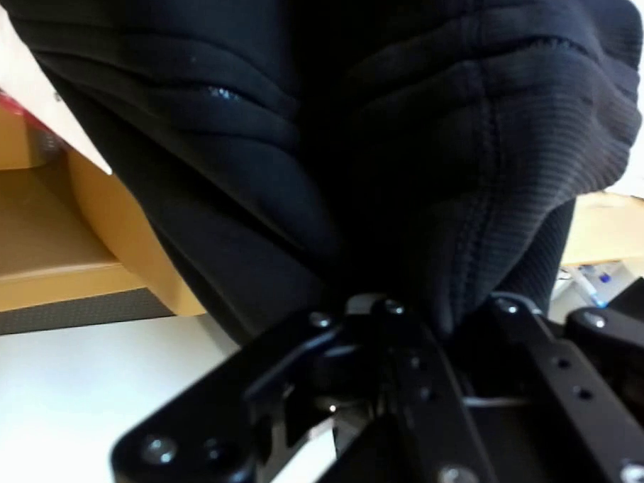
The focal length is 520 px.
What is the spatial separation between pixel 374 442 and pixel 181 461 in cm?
3.2

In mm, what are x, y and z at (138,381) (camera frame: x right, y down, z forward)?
(-747, 573, 2140)

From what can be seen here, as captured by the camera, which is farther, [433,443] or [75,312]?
[75,312]

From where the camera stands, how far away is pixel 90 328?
86.96 inches

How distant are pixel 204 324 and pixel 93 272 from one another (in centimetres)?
153.7

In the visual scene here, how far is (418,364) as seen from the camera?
0.098 meters

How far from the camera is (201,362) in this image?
2.334 metres

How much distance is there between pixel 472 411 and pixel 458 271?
3.9 cm

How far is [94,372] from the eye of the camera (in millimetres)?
2085

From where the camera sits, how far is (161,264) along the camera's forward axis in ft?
2.903

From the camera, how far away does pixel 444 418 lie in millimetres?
82

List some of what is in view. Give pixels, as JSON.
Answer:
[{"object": "hoodie", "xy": [337, 138]}]

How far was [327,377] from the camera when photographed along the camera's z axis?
12.0cm

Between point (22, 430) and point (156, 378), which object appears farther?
point (156, 378)

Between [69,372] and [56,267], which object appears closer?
[56,267]

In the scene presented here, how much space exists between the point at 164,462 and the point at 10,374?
86.90 inches

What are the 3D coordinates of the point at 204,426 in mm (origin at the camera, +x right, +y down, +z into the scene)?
(-20, 32, 91)

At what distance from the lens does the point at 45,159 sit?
42.57 inches
